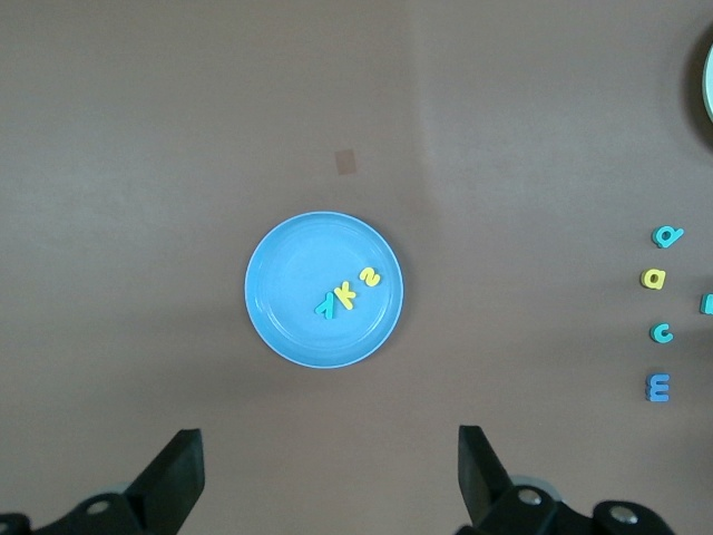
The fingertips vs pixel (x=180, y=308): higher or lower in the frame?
In the frame, the fingertips appear lower than pixel (x=180, y=308).
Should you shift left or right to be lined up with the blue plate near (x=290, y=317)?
For the blue plate near (x=290, y=317), it's left.
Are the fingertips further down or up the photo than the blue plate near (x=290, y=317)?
The fingertips are further down in the photo.
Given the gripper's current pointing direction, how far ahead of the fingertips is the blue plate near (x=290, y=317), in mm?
392 millimetres ahead.
